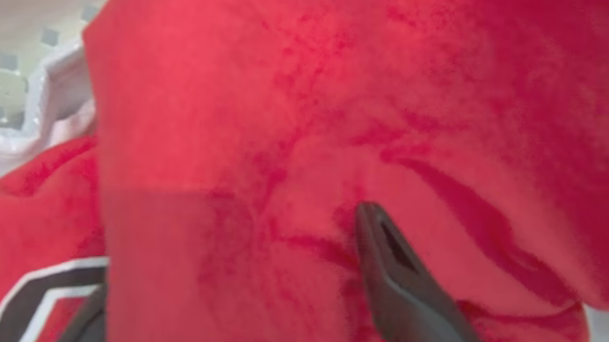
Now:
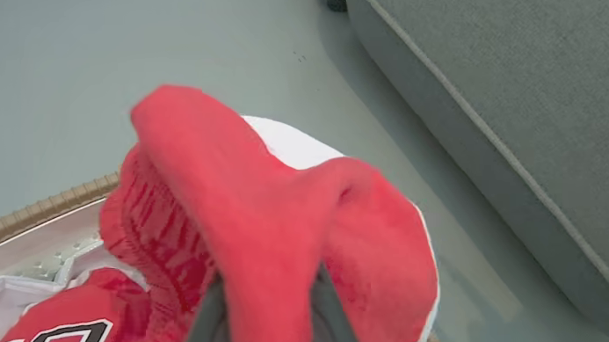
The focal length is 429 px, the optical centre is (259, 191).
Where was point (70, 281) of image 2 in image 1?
[53, 125]
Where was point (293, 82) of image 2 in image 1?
out of view
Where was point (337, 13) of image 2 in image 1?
out of view
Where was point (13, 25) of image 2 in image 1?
out of view
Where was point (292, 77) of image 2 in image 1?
out of view
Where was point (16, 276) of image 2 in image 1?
out of view
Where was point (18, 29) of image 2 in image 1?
out of view
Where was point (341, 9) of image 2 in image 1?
out of view
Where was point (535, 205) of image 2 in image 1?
out of view
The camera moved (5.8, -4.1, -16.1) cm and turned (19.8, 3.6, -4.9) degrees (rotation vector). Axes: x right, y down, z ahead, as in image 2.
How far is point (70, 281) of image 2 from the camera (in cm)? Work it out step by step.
Same point in image 1: (53, 125)
Lens distortion: small
With the camera's turn undone = (53, 125) rotated by (-19.8, -3.6, 4.9) degrees = (19, 256)
Disparity in x = 19 - 70 = -51 px
Pixels from centre = 19 - 259 = -240 px
Depth = (focal length * move right - pixels from centre * move ahead) / disparity = (429 * 5.8 - (-240) * (-16.1)) / (-51) = (2488.2 - 3864) / (-51) = -1375.8 / (-51) = 27.0 cm
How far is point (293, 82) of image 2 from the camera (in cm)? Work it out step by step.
Same point in image 1: out of view, so can't triangulate
Depth: about 53.6 cm
